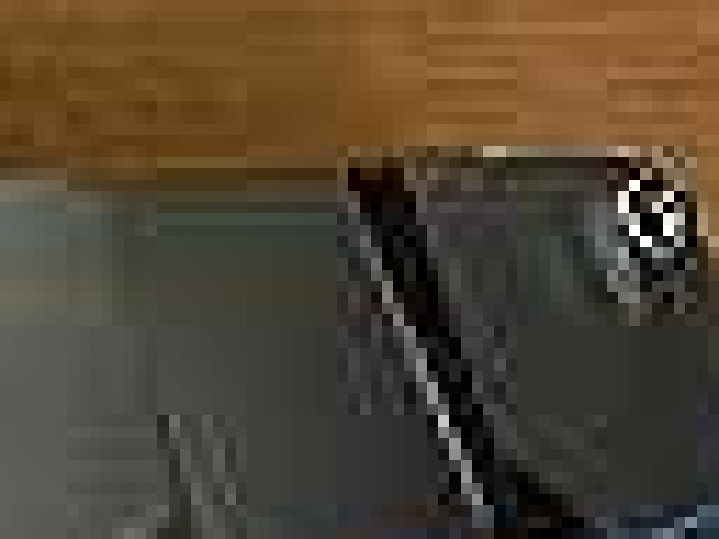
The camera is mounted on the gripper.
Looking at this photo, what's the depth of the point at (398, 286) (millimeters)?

Around 628 millimetres

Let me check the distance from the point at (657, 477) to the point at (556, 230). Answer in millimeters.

Around 160 millimetres

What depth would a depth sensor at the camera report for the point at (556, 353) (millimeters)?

Around 624 millimetres

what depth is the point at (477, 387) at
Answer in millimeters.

Around 585 millimetres

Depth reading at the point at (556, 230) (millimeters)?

Around 666 millimetres

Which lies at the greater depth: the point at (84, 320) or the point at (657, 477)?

The point at (657, 477)

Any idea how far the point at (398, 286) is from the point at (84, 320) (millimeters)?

Around 212 millimetres

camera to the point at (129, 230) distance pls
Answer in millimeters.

Around 579 millimetres

